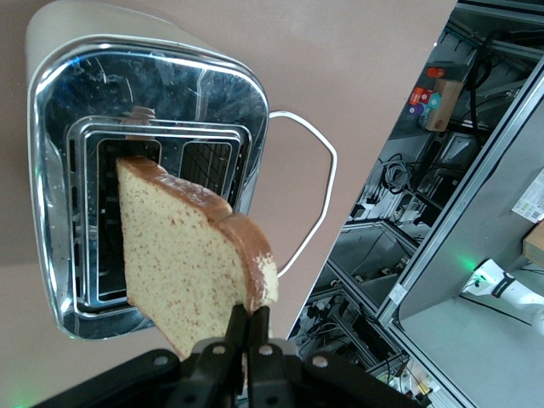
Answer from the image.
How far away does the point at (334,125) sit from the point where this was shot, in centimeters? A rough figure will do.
56 centimeters.

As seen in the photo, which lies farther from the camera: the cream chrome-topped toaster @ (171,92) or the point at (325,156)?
The point at (325,156).

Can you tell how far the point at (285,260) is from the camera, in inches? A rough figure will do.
28 inches.

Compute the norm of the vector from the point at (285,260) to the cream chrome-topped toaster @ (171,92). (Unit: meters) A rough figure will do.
0.54 meters.

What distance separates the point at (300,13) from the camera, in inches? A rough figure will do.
16 inches.

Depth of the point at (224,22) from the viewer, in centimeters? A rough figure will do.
37 centimeters.

